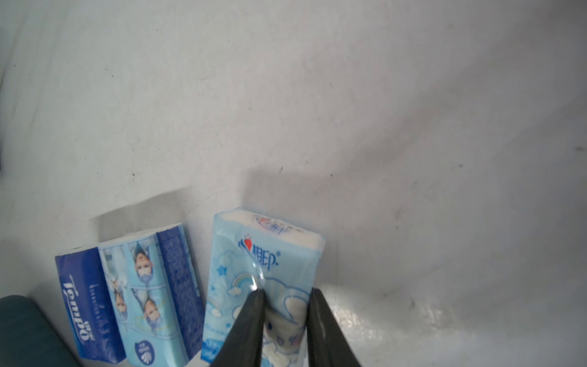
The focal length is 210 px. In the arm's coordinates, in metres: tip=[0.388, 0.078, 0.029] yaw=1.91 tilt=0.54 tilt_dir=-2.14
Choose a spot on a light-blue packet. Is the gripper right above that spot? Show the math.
Light-blue packet: at (266, 253)
Going straight down, the gripper lands at: (286, 300)
Gap right in the picture ≈ -0.003 m
Gap up in the picture ≈ 0.024 m
Picture right, in the arm's axes = (cos(yaw), sin(yaw)) = (cos(1.91), sin(1.91)) = (-0.333, 0.943)
Picture up, in the arm's axes = (-sin(yaw), cos(yaw)) = (-0.943, -0.333)
Move = gap right × picture right + gap up × picture up = -0.003 × (-0.333, 0.943) + 0.024 × (-0.943, -0.333) = (-0.022, -0.011) m
New position = tip + move = (0.388, 0.078) + (-0.022, -0.011) = (0.366, 0.067) m
Length of the move = √((-0.022)² + (-0.011)²) = 0.025 m
Lined up (within 0.02 m)? 0.025 ≥ 0.02, so no
